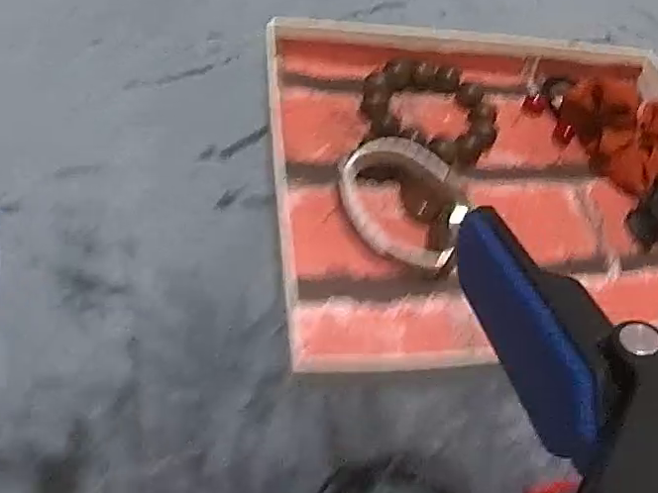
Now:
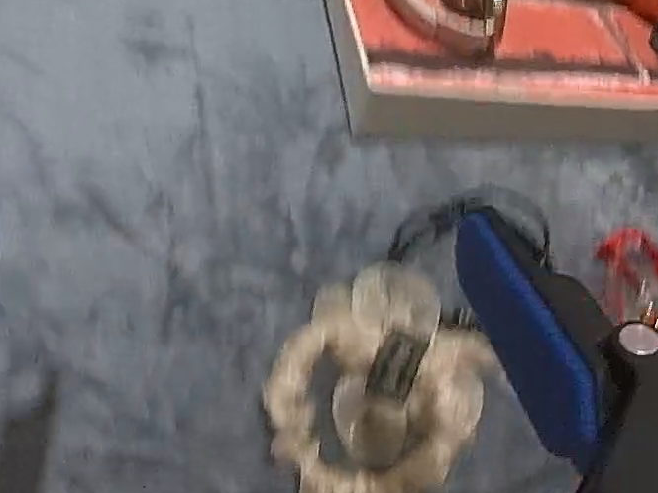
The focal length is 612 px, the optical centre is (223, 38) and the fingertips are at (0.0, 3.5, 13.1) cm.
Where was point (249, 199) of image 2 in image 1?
[176, 458]
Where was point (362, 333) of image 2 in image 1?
out of view
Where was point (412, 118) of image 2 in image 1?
[347, 378]
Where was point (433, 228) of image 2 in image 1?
[356, 484]
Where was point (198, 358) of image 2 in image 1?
out of view
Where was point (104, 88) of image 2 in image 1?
[40, 328]
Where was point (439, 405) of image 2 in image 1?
out of view
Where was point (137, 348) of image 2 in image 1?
out of view
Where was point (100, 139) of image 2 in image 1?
[35, 389]
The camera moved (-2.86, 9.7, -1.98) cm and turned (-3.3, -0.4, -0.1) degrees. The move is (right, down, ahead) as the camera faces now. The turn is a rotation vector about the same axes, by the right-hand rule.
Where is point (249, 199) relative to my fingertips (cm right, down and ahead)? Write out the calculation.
Same point in image 1: (176, 458)
Lens distortion: too large to triangulate
Depth: about 23.9 cm
Right of the camera = (x - centre x) * depth / focal length = (249 - 223) * 23.9 / 612 = 1.0 cm
Down from the camera = (y - centre y) * depth / focal length = (199 - 38) * 23.9 / 612 = 6.3 cm
From the fingertips = (right, down, depth) - fingertips = (1.0, 6.3, 23.9) - (0.0, 3.5, 13.1) = (1.0, 2.8, 10.8) cm
Between the fingers? no
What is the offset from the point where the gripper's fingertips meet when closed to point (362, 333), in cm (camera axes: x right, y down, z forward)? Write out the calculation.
Same point in image 1: out of view, so can't triangulate
Depth: about 17.6 cm
Right of the camera: about 4.4 cm
Down from the camera: about 9.4 cm
From the fingertips = (right, down, depth) - fingertips = (4.4, 9.4, 17.6) - (0.0, 3.5, 13.1) = (4.4, 5.9, 4.5) cm
Between the fingers? no
